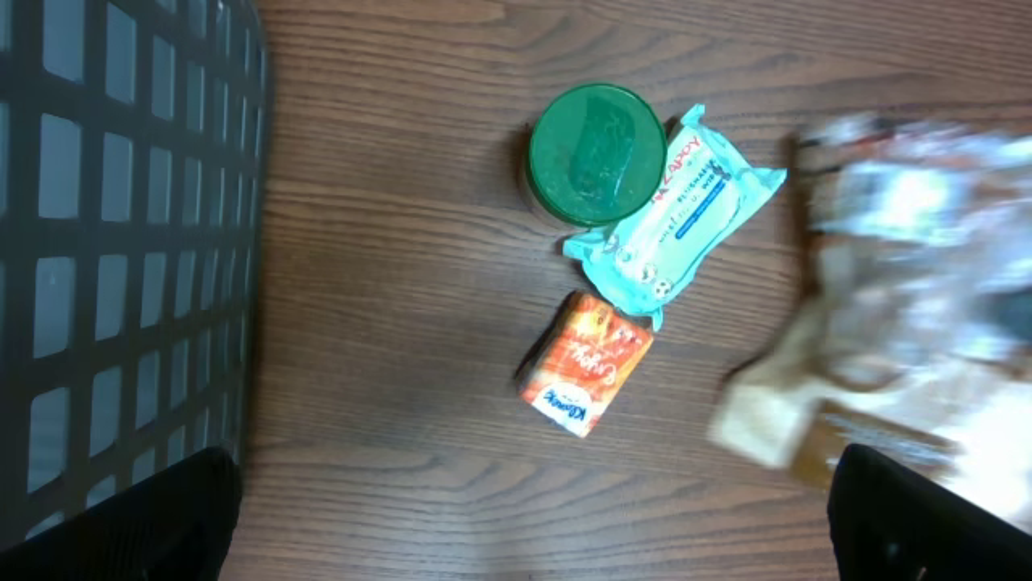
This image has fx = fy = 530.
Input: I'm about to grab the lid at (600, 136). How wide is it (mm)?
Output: approximately 63 millimeters
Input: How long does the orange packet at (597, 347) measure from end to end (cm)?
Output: approximately 7.2 centimeters
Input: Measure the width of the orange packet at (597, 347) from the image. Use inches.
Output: approximately 2.0 inches
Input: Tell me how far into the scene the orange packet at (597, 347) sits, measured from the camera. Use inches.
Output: approximately 12.2 inches
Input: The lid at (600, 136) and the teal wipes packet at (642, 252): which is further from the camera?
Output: the teal wipes packet
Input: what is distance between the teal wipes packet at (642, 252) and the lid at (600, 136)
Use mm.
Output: approximately 89 millimeters
